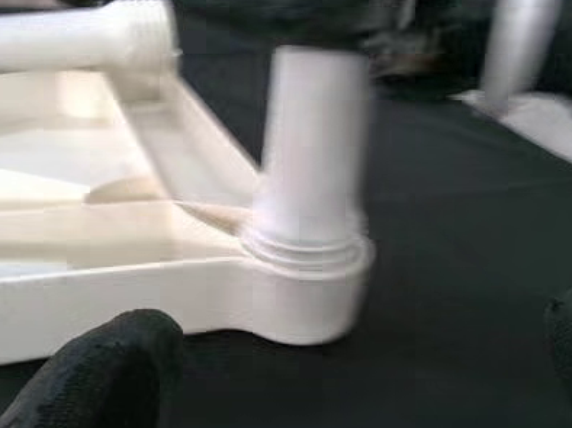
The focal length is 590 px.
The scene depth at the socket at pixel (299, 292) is 23.3 centimeters.
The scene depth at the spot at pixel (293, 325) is 23.7 centimeters.
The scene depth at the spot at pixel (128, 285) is 21.7 centimeters.
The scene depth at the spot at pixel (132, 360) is 8.0 centimeters.
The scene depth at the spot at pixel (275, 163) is 22.7 centimeters.
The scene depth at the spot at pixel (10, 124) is 36.9 centimeters.
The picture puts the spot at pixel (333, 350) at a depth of 24.2 centimeters.
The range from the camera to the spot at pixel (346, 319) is 24.6 centimeters.
